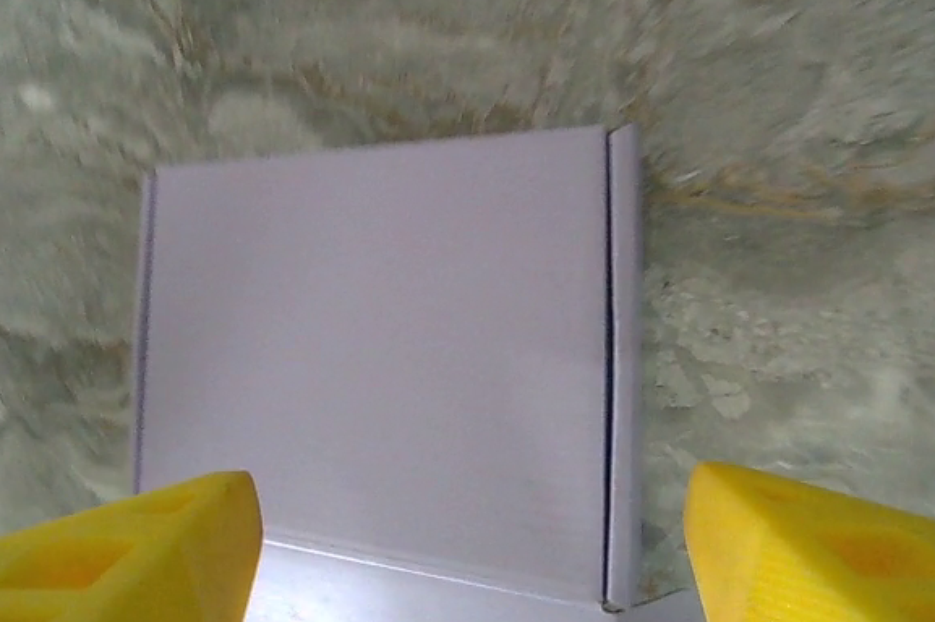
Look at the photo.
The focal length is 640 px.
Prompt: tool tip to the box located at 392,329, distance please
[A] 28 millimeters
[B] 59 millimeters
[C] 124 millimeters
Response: [C]

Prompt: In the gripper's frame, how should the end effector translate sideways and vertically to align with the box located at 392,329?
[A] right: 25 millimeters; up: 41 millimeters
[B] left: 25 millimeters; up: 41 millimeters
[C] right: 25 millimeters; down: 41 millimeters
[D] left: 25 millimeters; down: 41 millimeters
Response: [D]

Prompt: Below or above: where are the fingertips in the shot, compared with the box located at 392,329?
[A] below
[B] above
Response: [A]

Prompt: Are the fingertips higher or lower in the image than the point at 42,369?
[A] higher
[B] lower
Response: [B]

